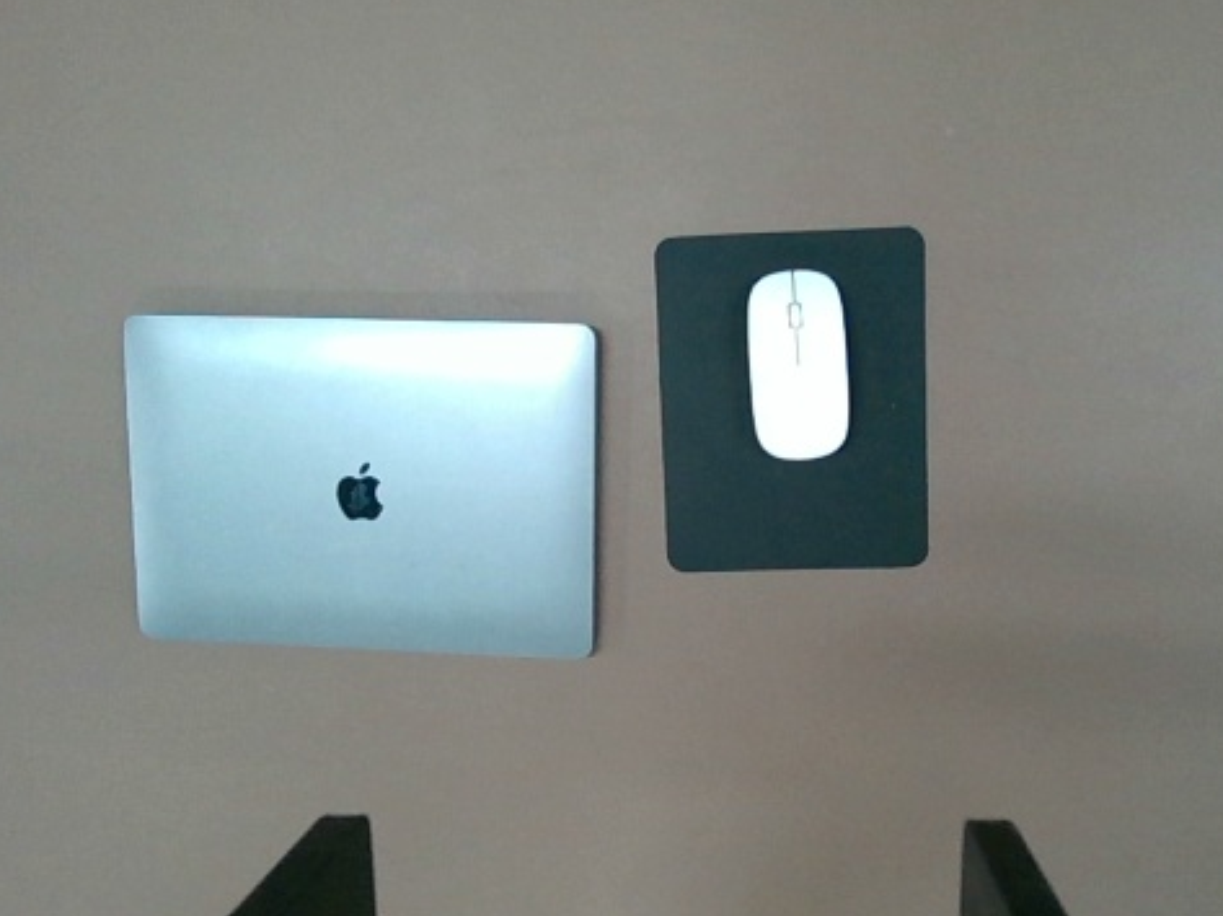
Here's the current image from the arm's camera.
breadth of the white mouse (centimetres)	5.7
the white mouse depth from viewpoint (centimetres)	59.8
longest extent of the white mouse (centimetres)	11.3
